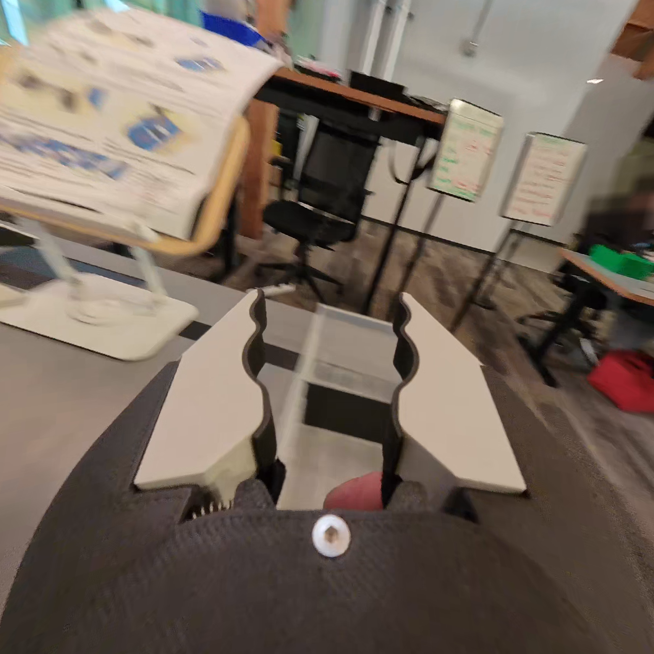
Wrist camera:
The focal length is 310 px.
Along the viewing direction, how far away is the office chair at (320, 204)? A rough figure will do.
7 feet
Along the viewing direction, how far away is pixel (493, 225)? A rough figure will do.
14 feet
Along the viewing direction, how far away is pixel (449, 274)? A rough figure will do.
11 feet
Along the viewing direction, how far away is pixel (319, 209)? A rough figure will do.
7 feet
